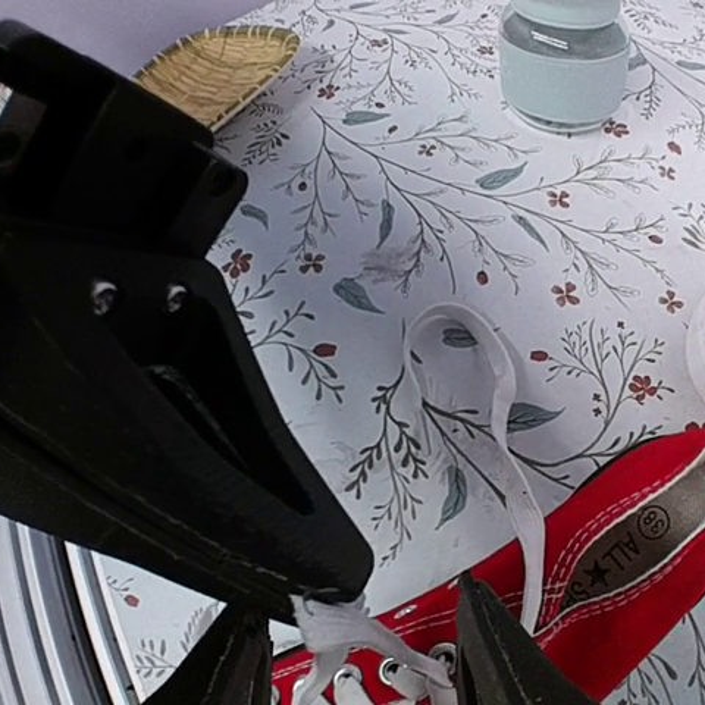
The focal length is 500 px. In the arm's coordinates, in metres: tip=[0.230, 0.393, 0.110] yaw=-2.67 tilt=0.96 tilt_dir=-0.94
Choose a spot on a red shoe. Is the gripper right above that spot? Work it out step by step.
Red shoe: pixel (641, 542)
Where the gripper would land: (361, 605)
Error right in the picture ~ 0.085 m
Error up in the picture ~ 0.011 m
Picture right, in the arm's axes = (cos(yaw), sin(yaw)) = (cos(-2.67), sin(-2.67)) = (-0.891, -0.454)
Picture up, in the arm's axes = (-sin(yaw), cos(yaw)) = (0.454, -0.891)
Move = error right * picture right + error up * picture up = 0.085 * (-0.891, -0.454) + 0.011 * (0.454, -0.891) = (-0.071, -0.048) m
Target = tip + move = (0.230, 0.393) + (-0.071, -0.048) = (0.159, 0.345) m
Length of the move = sqrt((-0.071)**2 + (-0.048)**2) = 0.086 m
Lined up (within 0.02 m)? 0.086 >= 0.02, so no
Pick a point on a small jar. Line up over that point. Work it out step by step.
Small jar: pixel (563, 47)
Where the gripper would land: (361, 605)
Error right in the picture ~ 0.109 m
Error up in the picture ~ 0.246 m
Picture right, in the arm's axes = (cos(yaw), sin(yaw)) = (cos(-2.67), sin(-2.67)) = (-0.891, -0.454)
Picture up, in the arm's axes = (-sin(yaw), cos(yaw)) = (0.454, -0.891)
Move = error right * picture right + error up * picture up = 0.109 * (-0.891, -0.454) + 0.246 * (0.454, -0.891) = (0.015, -0.269) m
Target = tip + move = (0.230, 0.393) + (0.015, -0.269) = (0.245, 0.124) m
Length of the move = sqrt(0.015**2 + (-0.269)**2) = 0.269 m
Lined up already (within 0.02 m)? 0.269 >= 0.02, so no
